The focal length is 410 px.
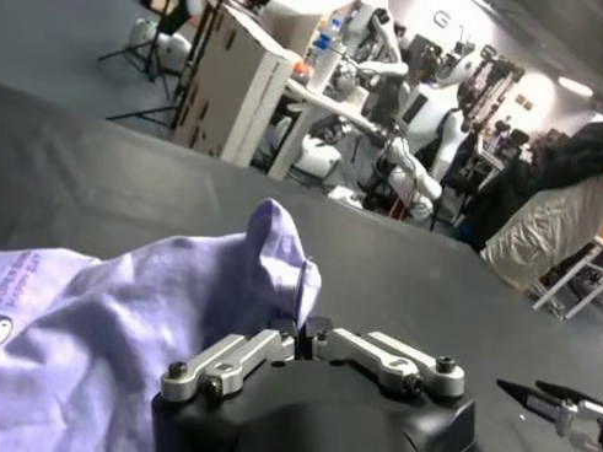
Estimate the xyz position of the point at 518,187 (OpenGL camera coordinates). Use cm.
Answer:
(169.7, 30.2, -322.2)

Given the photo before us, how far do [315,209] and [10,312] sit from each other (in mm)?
477

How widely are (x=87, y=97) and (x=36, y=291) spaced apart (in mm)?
2475

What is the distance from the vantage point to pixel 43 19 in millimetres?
2950

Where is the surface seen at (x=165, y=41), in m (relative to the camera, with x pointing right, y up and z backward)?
(-1.138, 1.536, -3.295)

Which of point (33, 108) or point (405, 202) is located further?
point (405, 202)

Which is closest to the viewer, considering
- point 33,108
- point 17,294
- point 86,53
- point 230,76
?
point 17,294

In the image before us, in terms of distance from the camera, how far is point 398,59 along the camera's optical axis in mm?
2706

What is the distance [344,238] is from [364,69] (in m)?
2.314

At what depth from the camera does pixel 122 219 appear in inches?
15.81

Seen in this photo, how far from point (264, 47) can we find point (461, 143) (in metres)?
1.183

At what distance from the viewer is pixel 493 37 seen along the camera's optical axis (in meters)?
6.035

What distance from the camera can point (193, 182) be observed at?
1.739 ft

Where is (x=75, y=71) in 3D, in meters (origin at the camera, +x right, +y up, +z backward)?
(-1.462, 0.995, -2.525)

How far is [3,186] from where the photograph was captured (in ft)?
1.156

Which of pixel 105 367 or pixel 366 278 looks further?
pixel 366 278

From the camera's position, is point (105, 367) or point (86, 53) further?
point (86, 53)

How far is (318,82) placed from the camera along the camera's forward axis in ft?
4.791

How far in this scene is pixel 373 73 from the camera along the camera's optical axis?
8.938ft

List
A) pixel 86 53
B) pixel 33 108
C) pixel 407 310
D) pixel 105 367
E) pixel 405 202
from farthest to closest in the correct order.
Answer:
pixel 86 53 → pixel 405 202 → pixel 407 310 → pixel 33 108 → pixel 105 367

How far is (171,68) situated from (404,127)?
226.5 centimetres

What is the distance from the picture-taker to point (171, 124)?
2422 mm

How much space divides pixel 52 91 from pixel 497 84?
8.344 ft
